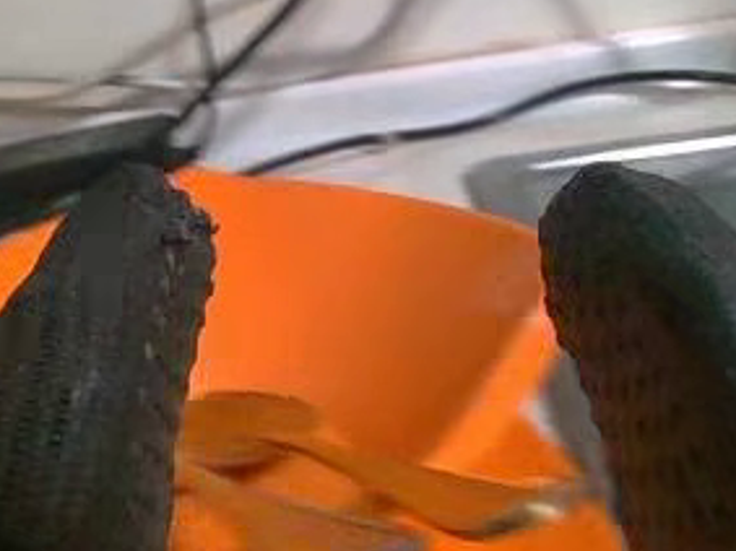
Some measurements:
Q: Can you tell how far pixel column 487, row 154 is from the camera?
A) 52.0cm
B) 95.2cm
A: A) 52.0cm
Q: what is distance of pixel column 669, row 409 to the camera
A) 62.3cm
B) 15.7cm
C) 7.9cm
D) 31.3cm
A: C) 7.9cm
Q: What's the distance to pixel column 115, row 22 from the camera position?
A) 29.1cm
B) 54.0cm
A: B) 54.0cm
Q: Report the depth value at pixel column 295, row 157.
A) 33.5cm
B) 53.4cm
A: B) 53.4cm
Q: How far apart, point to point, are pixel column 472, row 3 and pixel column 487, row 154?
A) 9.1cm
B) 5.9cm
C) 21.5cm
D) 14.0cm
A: A) 9.1cm
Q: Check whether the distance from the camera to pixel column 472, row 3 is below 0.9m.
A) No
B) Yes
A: B) Yes
